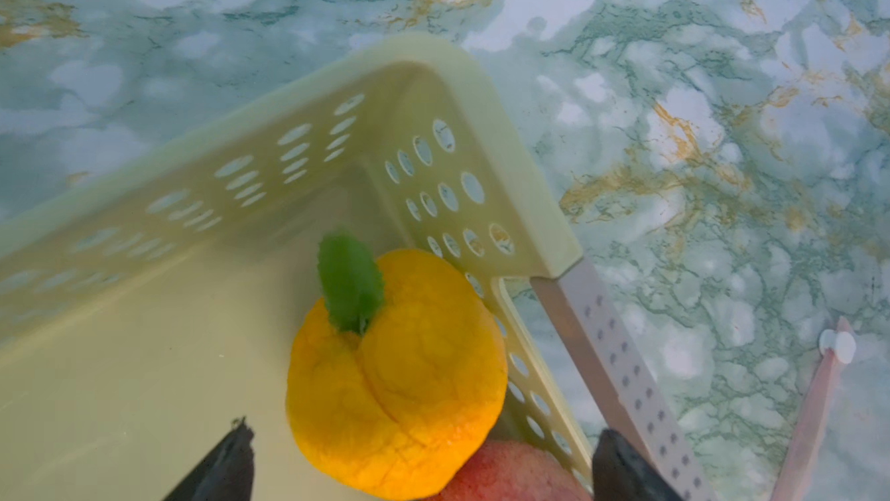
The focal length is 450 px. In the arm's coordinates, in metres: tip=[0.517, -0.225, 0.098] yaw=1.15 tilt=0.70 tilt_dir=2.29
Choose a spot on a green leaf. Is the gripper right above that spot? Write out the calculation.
Green leaf: pixel (352, 284)
Spot straight below the gripper: (385, 420)
Error right in the picture ≈ -0.008 m
Error up in the picture ≈ 0.033 m
Picture right, in the arm's axes = (cos(yaw), sin(yaw)) = (cos(1.15), sin(1.15)) = (0.408, 0.913)
Picture up, in the arm's axes = (-sin(yaw), cos(yaw)) = (-0.913, 0.408)
Move = error right * picture right + error up * picture up = -0.008 * (0.408, 0.913) + 0.033 * (-0.913, 0.408) = (-0.033, 0.006) m
Goal = tip + move = (0.517, -0.225) + (-0.033, 0.006) = (0.484, -0.219) m
Distance to move = sqrt((-0.033)^2 + 0.006^2) = 0.034 m
Lined up (within 0.02 m)? 0.034 >= 0.02, so no
